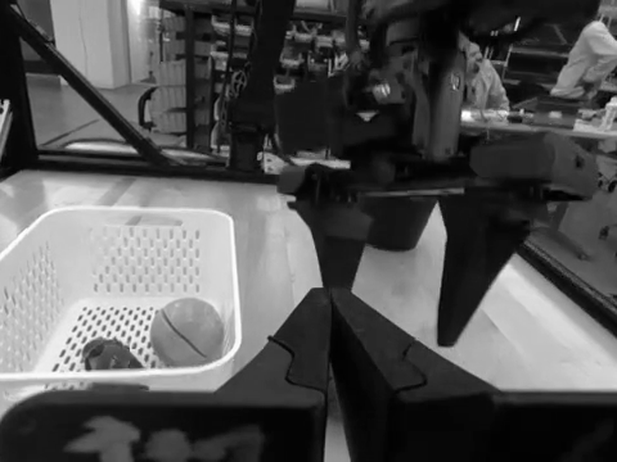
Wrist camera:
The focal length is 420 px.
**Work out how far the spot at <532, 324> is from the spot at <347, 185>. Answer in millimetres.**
266 mm

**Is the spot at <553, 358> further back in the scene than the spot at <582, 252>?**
no

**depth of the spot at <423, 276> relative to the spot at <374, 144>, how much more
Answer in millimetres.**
263 mm

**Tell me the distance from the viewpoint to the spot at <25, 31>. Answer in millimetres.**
563 mm

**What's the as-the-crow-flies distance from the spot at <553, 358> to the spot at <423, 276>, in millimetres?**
146 mm

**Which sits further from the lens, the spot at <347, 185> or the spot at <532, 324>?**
the spot at <532, 324>

